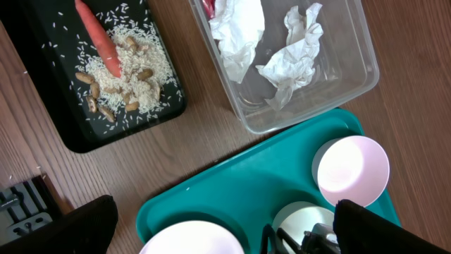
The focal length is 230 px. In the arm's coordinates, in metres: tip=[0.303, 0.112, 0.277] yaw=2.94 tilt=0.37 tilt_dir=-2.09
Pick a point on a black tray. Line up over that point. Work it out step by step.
Black tray: pixel (29, 16)
Going straight down, the gripper lands at: (205, 129)
Error right in the picture ≈ -0.255 m
Error up in the picture ≈ 0.165 m
Picture right, in the arm's axes = (cos(yaw), sin(yaw)) = (cos(2.94), sin(2.94)) = (-0.980, 0.200)
Picture up, in the arm's axes = (-sin(yaw), cos(yaw)) = (-0.200, -0.980)
Move = error right × picture right + error up × picture up = -0.255 × (-0.980, 0.200) + 0.165 × (-0.200, -0.980) = (0.217, -0.213) m
New position = tip + move = (0.303, 0.112) + (0.217, -0.213) = (0.520, -0.101) m
Length of the move = √(0.217² + (-0.213)²) = 0.304 m
Lined up before moving (within 0.02 m)? 0.304 ≥ 0.02, so no
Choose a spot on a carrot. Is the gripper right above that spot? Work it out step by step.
Carrot: pixel (102, 41)
Going straight down, the gripper lands at: (205, 129)
Error right in the picture ≈ -0.147 m
Error up in the picture ≈ 0.128 m
Picture right, in the arm's axes = (cos(yaw), sin(yaw)) = (cos(2.94), sin(2.94)) = (-0.980, 0.200)
Picture up, in the arm's axes = (-sin(yaw), cos(yaw)) = (-0.200, -0.980)
Move = error right × picture right + error up × picture up = -0.147 × (-0.980, 0.200) + 0.128 × (-0.200, -0.980) = (0.118, -0.155) m
New position = tip + move = (0.303, 0.112) + (0.118, -0.155) = (0.421, -0.043) m
Length of the move = √(0.118² + (-0.155)²) = 0.195 m
Lined up (within 0.02 m)? 0.195 ≥ 0.02, so no
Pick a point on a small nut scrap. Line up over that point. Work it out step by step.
Small nut scrap: pixel (85, 77)
Going straight down, the gripper lands at: (205, 129)
Error right in the picture ≈ -0.181 m
Error up in the picture ≈ 0.079 m
Picture right, in the arm's axes = (cos(yaw), sin(yaw)) = (cos(2.94), sin(2.94)) = (-0.980, 0.200)
Picture up, in the arm's axes = (-sin(yaw), cos(yaw)) = (-0.200, -0.980)
Move = error right × picture right + error up × picture up = -0.181 × (-0.980, 0.200) + 0.079 × (-0.200, -0.980) = (0.162, -0.114) m
New position = tip + move = (0.303, 0.112) + (0.162, -0.114) = (0.465, -0.002) m
Length of the move = √(0.162² + (-0.114)²) = 0.198 m
Lined up before moving (within 0.02 m)? 0.198 ≥ 0.02, so no
